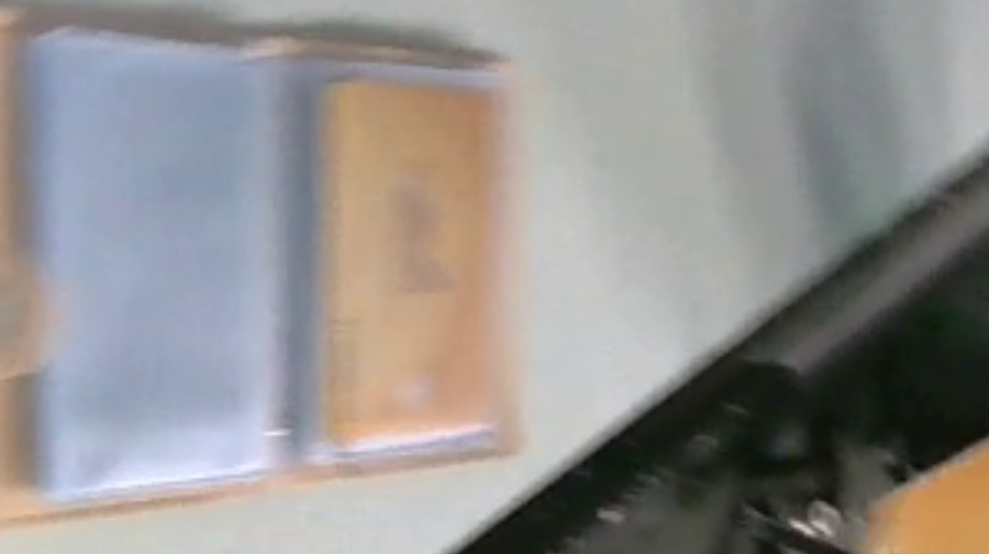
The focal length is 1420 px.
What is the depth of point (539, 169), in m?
0.388
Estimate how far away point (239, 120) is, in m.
0.318
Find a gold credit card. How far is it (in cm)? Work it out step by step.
Location: (410, 140)
Edge pixels: (410, 84), (410, 446)
Size in the image = 446 - 84 = 362 px
Real size ≈ 9.0 cm
Depth = focal length × real size / size in the image = 1420 × 9.0 / 362 = 35.3 cm
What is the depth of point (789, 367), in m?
0.472
